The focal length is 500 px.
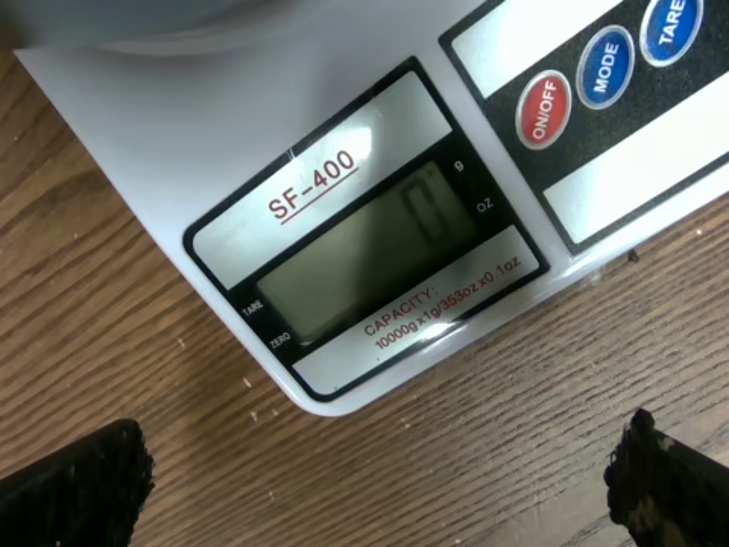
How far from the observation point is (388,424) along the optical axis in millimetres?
145

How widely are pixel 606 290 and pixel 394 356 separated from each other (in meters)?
0.058

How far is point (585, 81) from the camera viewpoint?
99 millimetres

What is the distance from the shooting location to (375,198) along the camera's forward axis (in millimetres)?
111

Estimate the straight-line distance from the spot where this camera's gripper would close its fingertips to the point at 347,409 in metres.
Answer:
0.036

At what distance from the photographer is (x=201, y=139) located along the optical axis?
0.365ft

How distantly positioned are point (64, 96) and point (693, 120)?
137 millimetres

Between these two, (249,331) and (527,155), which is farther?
(249,331)

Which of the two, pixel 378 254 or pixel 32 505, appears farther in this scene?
pixel 378 254

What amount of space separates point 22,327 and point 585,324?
16.8 cm

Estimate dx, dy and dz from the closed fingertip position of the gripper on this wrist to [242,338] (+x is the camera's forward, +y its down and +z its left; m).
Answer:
(0.031, -0.018, 0.035)

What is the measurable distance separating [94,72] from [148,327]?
0.073m

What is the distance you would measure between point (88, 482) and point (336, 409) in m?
0.062

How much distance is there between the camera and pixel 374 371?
12.5 cm

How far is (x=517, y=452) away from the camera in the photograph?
0.140 meters

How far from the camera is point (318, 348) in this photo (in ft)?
0.410

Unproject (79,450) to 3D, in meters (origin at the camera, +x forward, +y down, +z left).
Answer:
(0.080, 0.028, 0.045)

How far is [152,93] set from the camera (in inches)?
4.33

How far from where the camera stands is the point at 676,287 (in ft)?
0.402

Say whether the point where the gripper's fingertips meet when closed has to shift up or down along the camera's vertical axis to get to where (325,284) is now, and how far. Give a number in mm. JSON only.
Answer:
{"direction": "up", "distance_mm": 31}

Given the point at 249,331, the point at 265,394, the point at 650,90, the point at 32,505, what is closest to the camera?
the point at 32,505

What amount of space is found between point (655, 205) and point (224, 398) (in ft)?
0.420

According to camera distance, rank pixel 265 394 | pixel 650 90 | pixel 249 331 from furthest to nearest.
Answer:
1. pixel 265 394
2. pixel 249 331
3. pixel 650 90

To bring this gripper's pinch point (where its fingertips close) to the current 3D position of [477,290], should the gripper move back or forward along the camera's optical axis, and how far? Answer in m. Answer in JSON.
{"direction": "forward", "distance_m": 0.020}

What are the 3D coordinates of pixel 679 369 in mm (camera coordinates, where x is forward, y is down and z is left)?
(127, 26, -84)

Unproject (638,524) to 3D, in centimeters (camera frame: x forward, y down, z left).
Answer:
(9.0, 4.8, -5.2)

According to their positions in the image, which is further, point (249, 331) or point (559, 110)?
point (249, 331)
